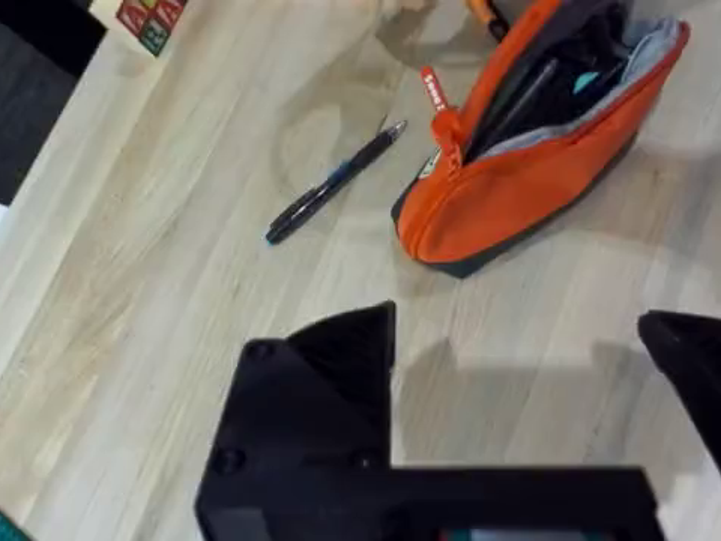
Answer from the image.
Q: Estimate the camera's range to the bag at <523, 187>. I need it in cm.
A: 32.9 centimeters
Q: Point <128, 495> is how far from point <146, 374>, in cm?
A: 9.0 centimeters
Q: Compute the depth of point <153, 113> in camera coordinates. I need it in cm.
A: 51.8 centimeters
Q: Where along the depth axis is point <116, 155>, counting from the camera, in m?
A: 0.516 meters
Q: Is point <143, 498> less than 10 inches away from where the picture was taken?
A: no
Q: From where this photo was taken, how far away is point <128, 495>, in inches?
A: 16.7 inches
